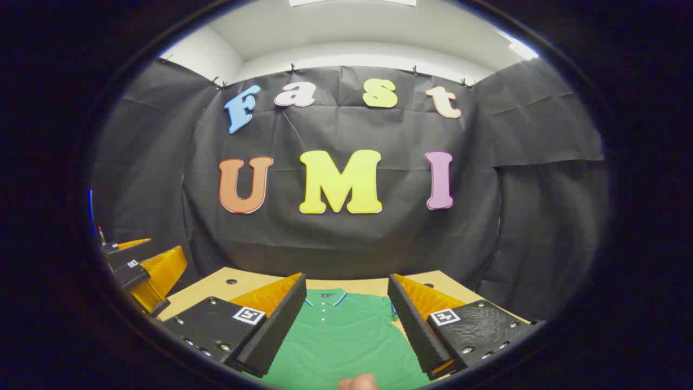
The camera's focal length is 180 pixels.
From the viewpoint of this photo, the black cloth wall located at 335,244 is 28.6 in away.
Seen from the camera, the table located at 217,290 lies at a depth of 17.9 in.
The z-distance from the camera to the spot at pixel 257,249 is 28.1 in.
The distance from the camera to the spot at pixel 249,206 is 28.6 in.
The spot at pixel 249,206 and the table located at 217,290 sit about 18.6 in from each other.
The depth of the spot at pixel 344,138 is 30.2 in.
